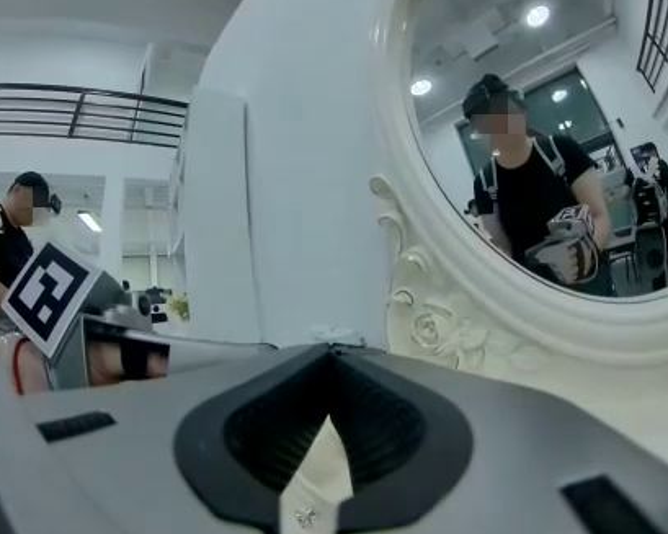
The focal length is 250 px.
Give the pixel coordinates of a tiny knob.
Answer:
[307, 515]

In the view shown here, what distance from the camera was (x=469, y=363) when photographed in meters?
0.287

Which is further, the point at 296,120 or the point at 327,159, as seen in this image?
the point at 296,120

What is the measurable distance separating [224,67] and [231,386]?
6.677 ft

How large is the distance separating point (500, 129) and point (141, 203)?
4.180 meters

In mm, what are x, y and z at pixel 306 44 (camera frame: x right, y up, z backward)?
(-85, 668, -557)

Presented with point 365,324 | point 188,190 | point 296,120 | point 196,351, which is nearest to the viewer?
point 196,351

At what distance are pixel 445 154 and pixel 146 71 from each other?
16.592ft

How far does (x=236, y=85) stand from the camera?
1074 mm

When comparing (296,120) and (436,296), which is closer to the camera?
(436,296)

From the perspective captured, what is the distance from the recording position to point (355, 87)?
0.437 meters

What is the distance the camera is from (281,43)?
66.9 cm

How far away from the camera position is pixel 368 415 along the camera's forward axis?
8.6cm

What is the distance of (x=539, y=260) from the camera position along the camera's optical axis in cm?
22.9

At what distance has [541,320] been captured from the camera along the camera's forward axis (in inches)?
8.21

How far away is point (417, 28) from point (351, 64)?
0.190 metres

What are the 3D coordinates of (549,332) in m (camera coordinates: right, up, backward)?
(0.213, -0.074, -0.203)

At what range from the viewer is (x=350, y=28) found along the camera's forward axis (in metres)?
0.415
